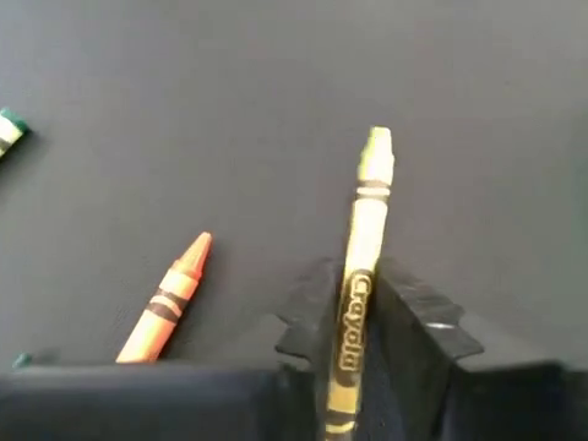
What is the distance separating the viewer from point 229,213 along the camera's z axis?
10.5 centimetres

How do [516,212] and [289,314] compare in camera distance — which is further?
[516,212]

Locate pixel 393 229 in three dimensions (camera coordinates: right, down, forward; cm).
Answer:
(2.6, 0.2, 10.4)

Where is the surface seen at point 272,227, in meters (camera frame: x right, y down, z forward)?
(-0.005, 0.002, 0.104)

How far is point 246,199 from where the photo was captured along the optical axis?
0.106m

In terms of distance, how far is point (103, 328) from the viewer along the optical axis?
9.7cm

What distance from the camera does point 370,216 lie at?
100mm

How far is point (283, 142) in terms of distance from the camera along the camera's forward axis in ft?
0.363

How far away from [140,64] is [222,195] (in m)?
0.048

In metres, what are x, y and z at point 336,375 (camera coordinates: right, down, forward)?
(0.010, 0.036, 0.093)

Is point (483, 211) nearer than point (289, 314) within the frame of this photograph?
No

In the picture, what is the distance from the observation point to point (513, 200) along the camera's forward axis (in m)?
0.106

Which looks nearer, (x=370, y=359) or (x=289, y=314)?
(x=289, y=314)

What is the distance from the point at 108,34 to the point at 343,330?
108mm

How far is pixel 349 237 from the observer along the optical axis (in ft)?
0.333

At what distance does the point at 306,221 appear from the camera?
10.4 centimetres

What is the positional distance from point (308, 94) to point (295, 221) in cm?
3.8

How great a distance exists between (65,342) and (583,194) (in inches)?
5.50

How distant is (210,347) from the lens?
0.095m

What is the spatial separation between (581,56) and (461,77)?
0.134 ft

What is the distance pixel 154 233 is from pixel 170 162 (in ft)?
0.065
